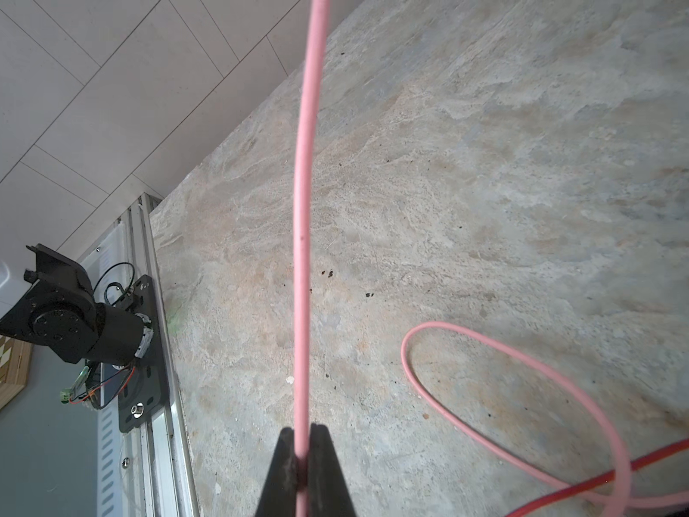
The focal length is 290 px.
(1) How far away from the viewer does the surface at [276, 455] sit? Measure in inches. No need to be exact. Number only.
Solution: 3
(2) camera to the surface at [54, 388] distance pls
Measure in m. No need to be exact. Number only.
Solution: 0.38
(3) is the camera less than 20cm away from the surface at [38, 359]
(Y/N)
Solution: N
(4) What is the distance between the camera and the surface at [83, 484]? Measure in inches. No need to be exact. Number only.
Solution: 11
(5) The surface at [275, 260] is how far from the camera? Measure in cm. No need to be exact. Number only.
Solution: 33
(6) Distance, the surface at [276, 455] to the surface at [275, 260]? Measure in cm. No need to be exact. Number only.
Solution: 26
